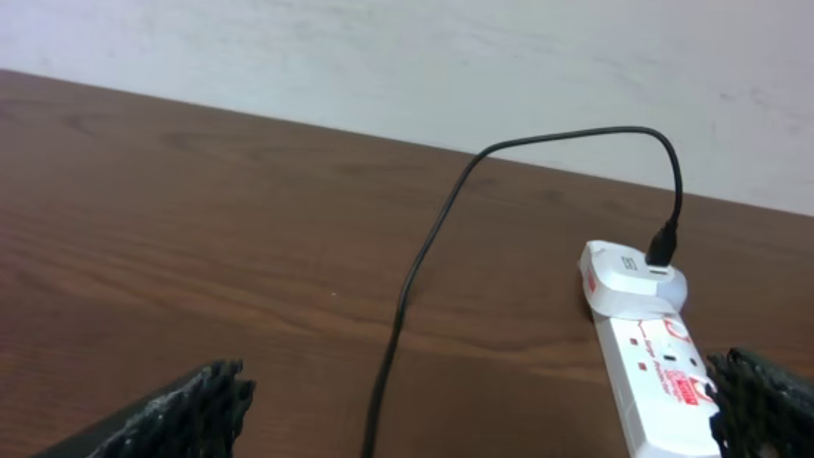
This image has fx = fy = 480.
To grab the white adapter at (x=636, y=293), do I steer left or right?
right

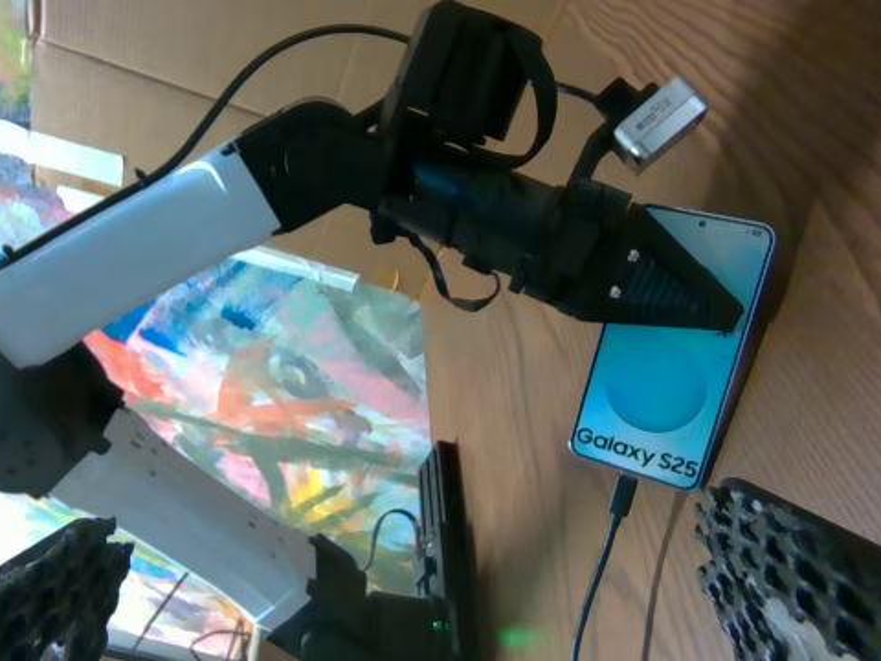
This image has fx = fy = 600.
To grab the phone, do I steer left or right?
right

